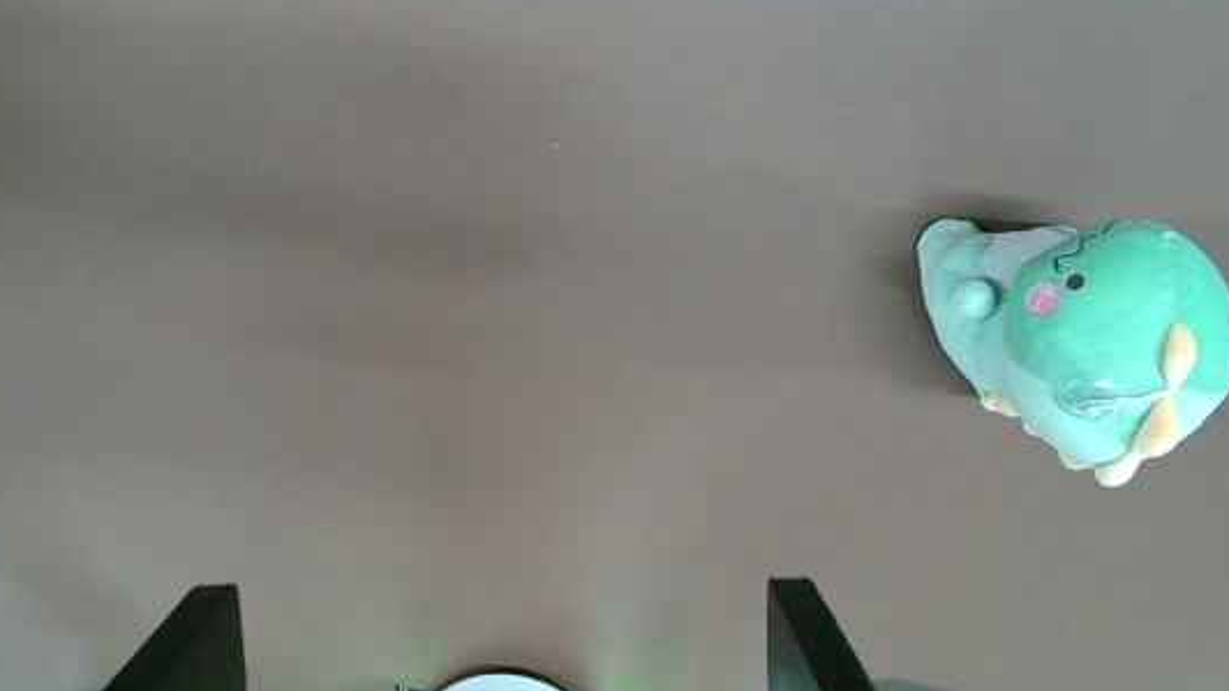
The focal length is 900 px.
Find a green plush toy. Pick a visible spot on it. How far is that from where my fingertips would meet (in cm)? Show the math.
Where the fingertips would meet: pixel (505, 597), depth ≈ 16.4 cm
Green plush toy: pixel (1091, 336), depth ≈ 42.3 cm
Forward = object depth - fingertip depth = 42.3 - 16.4 = 25.9 cm
Right of the fingertips ≈ 26.2 cm
Down from the fingertips ≈ -2.9 cm
Distance = √(forward² + right² + down²) = √(25.9² + 26.2² + (-2.9)²) = 37.0 cm
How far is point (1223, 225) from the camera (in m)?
0.569
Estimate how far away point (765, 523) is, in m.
0.661
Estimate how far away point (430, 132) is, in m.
0.575
